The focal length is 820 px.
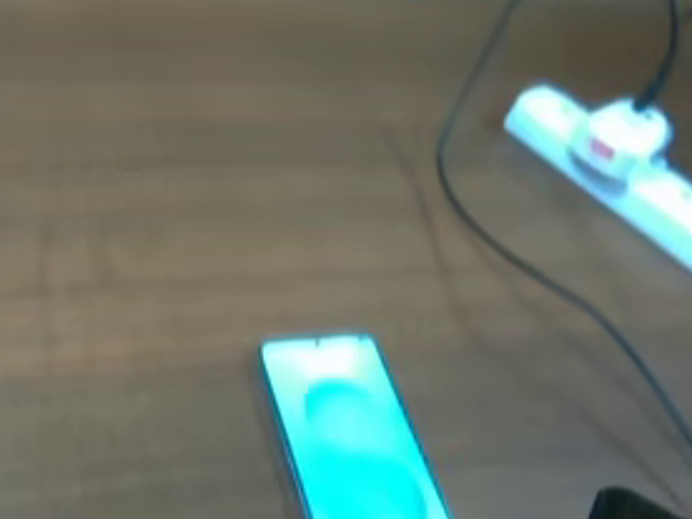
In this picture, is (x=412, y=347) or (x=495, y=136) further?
(x=495, y=136)

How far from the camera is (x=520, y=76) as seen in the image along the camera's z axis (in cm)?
73.6

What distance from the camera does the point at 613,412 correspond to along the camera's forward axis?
0.49 m

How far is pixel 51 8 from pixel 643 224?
46.6 centimetres

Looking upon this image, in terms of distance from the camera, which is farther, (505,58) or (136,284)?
(505,58)

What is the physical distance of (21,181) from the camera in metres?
0.47

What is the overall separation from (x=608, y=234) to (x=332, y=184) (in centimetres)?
20.0

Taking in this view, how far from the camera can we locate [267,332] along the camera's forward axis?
1.476 ft

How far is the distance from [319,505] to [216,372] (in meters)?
0.09

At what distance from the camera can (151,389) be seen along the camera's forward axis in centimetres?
39.9

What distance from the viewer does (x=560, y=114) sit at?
655 mm

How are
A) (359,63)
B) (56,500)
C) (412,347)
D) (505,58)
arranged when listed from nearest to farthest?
(56,500) < (412,347) < (359,63) < (505,58)

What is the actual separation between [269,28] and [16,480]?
445 millimetres

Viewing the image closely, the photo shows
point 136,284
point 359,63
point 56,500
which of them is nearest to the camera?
point 56,500

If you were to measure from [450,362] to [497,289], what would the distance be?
7.7 centimetres

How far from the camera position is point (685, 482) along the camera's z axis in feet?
1.56

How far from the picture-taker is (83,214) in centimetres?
46.4

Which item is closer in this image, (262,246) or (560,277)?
(262,246)

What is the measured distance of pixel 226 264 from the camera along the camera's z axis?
1.556 ft

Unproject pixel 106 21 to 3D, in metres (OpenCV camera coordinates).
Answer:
(-0.186, -0.186, 0.609)

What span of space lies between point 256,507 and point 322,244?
18.6 centimetres

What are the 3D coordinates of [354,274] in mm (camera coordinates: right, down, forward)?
(3, 9, 502)

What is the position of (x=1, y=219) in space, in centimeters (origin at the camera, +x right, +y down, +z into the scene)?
(-19.8, -2.3, 44.0)
